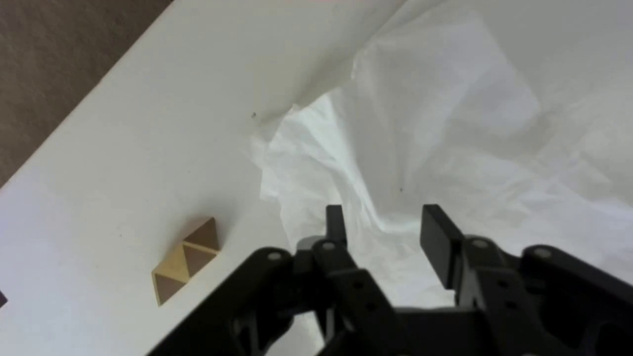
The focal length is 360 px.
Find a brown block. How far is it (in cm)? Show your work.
Pixel: (192, 253)
Edge pixels: (154, 289), (216, 231)
Size in the image = √((216 − 154)² + (289 − 231)²) = 85 px
Actual size ≈ 5.4 cm
Depth = focal length × actual size ÷ size in the image = 360 × 5.4 ÷ 85 = 22.9 cm
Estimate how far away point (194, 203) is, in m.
0.239
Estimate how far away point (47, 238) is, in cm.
27.2
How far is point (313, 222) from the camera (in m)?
0.218
